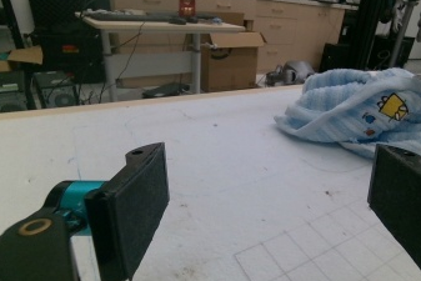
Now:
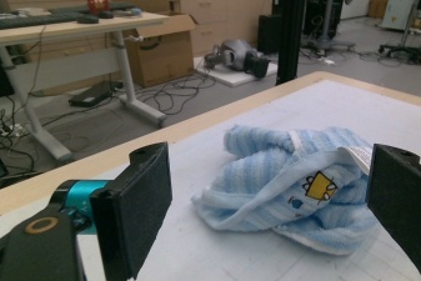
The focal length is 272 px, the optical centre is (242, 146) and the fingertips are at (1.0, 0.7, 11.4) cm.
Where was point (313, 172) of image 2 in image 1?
[389, 91]
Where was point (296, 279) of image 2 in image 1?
[363, 174]
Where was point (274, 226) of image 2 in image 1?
[345, 140]
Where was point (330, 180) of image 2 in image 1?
[403, 101]
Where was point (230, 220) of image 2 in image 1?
[308, 126]
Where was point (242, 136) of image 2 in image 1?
[323, 76]
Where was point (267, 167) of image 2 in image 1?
[346, 92]
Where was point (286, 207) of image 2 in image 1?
[360, 122]
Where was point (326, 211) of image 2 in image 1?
[394, 134]
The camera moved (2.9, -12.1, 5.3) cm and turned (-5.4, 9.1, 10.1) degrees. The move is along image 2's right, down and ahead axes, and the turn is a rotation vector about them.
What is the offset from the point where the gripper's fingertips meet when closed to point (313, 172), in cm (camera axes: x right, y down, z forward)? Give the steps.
In image 1: (389, 91)
Lens distortion: small
Corrected for the turn = (389, 91) rotated by (5.4, -9.1, -10.1) degrees = (327, 48)
Disparity in y = 48 − 172 = -124 px
Pixels from centre = 48 − 146 = -98 px
Depth = (focal length × move down − pixels from centre × move ahead) ÷ disparity = (272 × (-12.1) − (-98) × 5.3) ÷ (-124) = (-3291.2 − (-519.4)) ÷ (-124) = -2771.8 ÷ (-124) = 22.4 cm
Right of the camera = (x − centre x) × depth ÷ focal length = (313 − 242) × 22.4 ÷ 272 = 5.8 cm
Down from the camera = (y − centre y) × depth ÷ focal length = (172 − 146) × 22.4 ÷ 272 = 2.1 cm
Offset = (right, down, depth) − fingertips = (5.8, 2.1, 22.4) − (1.0, 0.7, 11.4) = (4.8, 1.4, 11.0) cm
Would the fingertips close on that exact spot? no
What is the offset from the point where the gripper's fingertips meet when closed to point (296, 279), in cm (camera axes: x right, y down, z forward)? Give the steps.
In image 1: (363, 174)
Lens distortion: small
Corrected for the turn = (363, 174) rotated by (5.4, -9.1, -10.1) degrees = (315, 131)
Disparity in y = 131 − 279 = -148 px
Pixels from centre = 131 − 146 = -15 px
Depth = (focal length × move down − pixels from centre × move ahead) ÷ disparity = (272 × (-12.1) − (-15) × 5.3) ÷ (-148) = (-3291.2 − (-79.5)) ÷ (-148) = -3211.7 ÷ (-148) = 21.7 cm
Right of the camera = (x − centre x) × depth ÷ focal length = (296 − 242) × 21.7 ÷ 272 = 4.3 cm
Down from the camera = (y − centre y) × depth ÷ focal length = (279 − 146) × 21.7 ÷ 272 = 10.6 cm
Offset = (right, down, depth) − fingertips = (4.3, 10.6, 21.7) − (1.0, 0.7, 11.4) = (3.3, 9.9, 10.3) cm
Would the fingertips close on that exact spot? no
